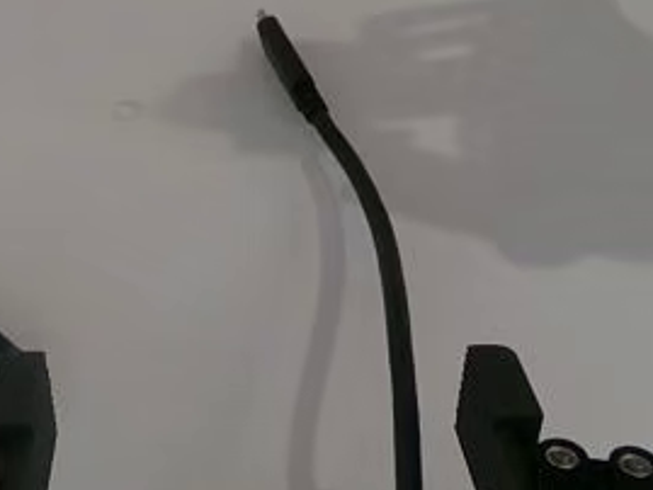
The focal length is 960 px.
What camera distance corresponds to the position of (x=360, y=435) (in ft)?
0.645

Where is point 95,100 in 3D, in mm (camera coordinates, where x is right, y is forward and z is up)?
(-61, 251, 38)

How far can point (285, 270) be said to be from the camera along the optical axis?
221mm

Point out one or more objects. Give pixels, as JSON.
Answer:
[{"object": "cable", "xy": [384, 275]}]

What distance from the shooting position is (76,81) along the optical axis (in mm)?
255

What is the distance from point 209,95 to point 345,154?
43 millimetres

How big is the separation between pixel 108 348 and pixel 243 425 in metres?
0.035

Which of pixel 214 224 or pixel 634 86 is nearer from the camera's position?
pixel 214 224

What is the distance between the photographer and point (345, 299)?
0.217 meters

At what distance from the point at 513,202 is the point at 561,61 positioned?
52 mm

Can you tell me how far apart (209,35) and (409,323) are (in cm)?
11.0

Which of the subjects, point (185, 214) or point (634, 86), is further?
point (634, 86)

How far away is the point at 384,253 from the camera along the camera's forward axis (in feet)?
0.723

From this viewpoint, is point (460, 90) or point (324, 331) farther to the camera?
point (460, 90)

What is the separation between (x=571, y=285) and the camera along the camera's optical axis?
0.223m

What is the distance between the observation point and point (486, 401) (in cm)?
15.6

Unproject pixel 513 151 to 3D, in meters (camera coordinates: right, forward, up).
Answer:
(0.046, 0.247, 0.023)

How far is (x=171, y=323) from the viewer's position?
0.210 m
